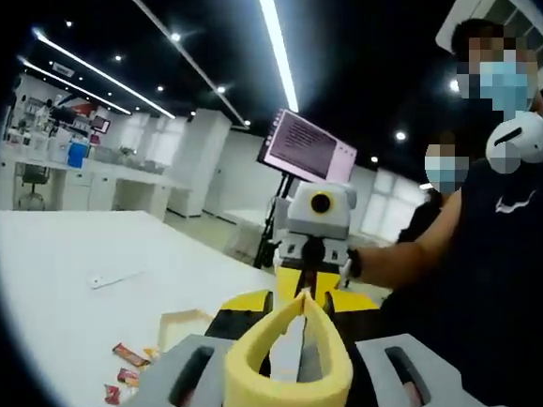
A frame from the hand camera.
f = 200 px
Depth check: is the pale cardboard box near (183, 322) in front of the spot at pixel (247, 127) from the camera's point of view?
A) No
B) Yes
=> B)
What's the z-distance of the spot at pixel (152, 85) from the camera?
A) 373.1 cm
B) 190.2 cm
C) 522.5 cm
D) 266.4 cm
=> A)
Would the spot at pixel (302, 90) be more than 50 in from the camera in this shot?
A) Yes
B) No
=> A)
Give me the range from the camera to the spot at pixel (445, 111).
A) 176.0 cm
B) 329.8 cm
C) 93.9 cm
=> A)
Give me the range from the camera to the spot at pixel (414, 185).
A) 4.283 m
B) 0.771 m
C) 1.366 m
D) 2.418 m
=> A)
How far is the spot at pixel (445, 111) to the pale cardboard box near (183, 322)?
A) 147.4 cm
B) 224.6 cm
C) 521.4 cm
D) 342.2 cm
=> D)
